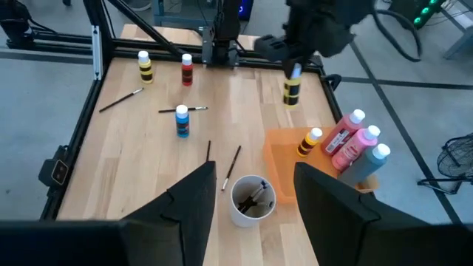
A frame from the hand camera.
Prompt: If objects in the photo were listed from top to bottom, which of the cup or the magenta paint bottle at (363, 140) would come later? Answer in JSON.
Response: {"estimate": "the cup"}

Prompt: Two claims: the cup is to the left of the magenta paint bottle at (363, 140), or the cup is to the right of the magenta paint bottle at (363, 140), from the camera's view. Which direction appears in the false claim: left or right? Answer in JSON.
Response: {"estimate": "right"}

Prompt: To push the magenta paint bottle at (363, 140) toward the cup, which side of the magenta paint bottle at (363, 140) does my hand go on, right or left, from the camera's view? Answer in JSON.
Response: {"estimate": "right"}

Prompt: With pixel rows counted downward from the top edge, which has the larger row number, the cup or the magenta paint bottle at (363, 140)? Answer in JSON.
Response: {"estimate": "the cup"}

